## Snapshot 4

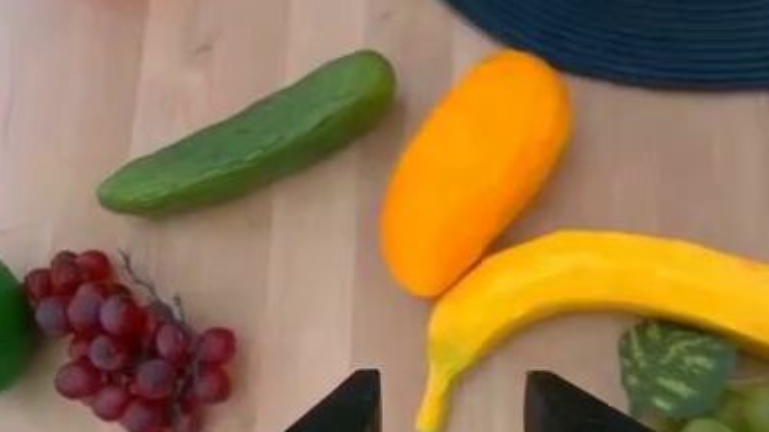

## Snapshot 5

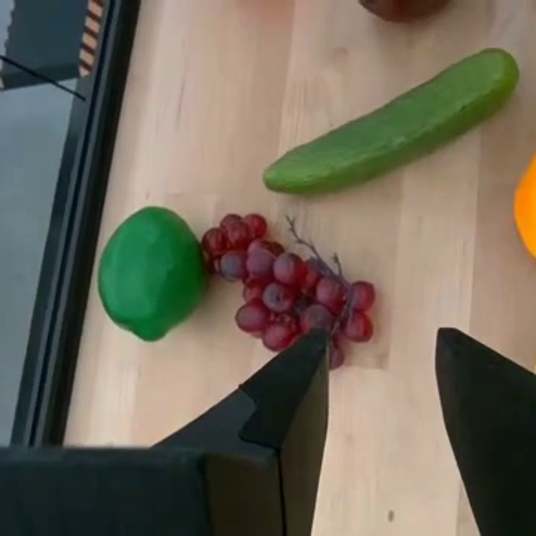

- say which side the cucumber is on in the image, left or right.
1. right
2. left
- 1. right
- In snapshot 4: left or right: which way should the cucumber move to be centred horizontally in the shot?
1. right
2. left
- 1. right
